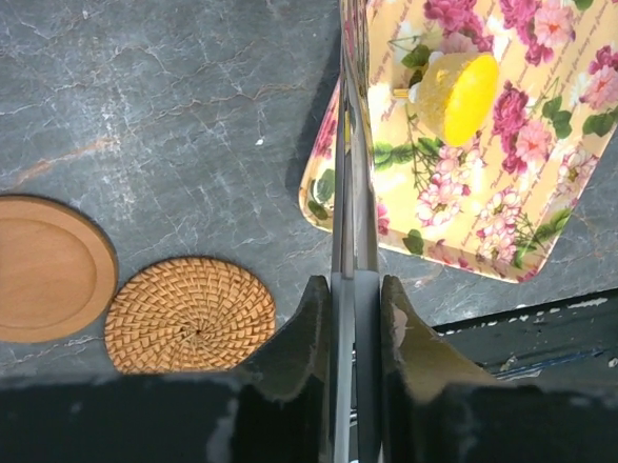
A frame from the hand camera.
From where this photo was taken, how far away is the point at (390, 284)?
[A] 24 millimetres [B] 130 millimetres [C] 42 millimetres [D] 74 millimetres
[B] 130 millimetres
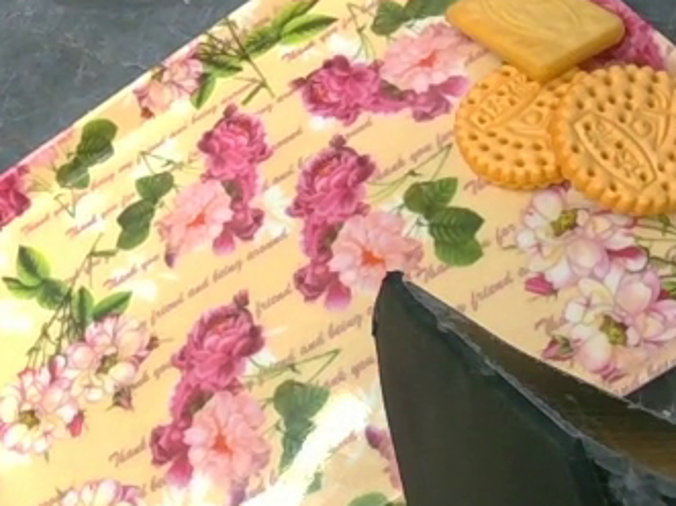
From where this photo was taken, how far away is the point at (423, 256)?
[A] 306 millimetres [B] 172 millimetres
[A] 306 millimetres
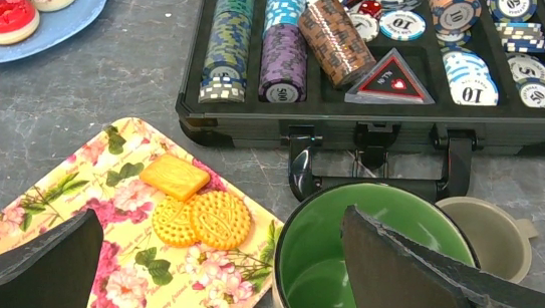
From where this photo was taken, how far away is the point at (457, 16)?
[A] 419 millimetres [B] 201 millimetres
[A] 419 millimetres
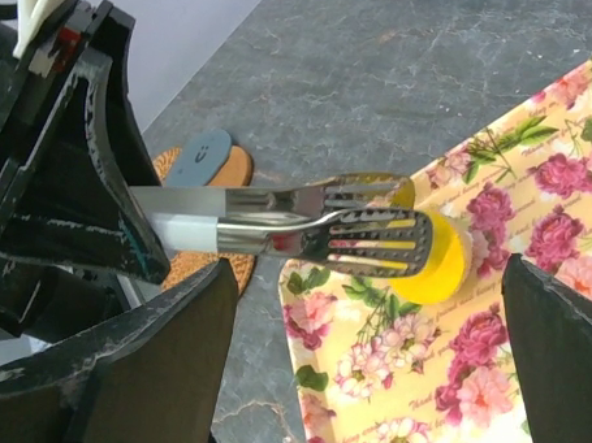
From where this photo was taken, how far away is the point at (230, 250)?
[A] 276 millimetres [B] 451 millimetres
[A] 276 millimetres
